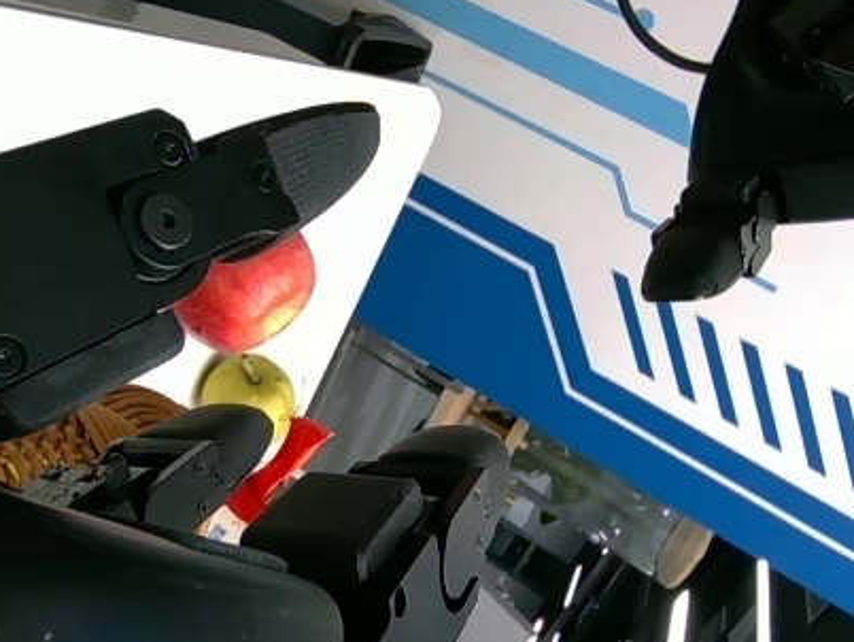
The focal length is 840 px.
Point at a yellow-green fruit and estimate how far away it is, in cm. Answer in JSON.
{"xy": [247, 381], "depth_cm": 54.6}
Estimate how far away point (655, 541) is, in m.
1.635
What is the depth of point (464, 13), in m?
0.988
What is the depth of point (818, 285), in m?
0.849
